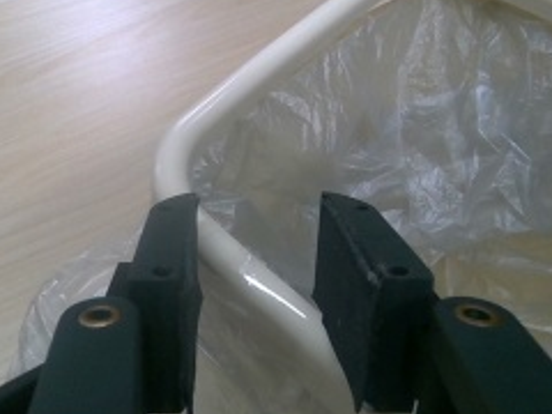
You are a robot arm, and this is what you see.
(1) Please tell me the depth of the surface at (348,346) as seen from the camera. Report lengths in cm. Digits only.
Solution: 8.5
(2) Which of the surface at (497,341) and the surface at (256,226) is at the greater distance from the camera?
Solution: surface at (256,226)
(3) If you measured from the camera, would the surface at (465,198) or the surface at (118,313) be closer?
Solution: surface at (118,313)
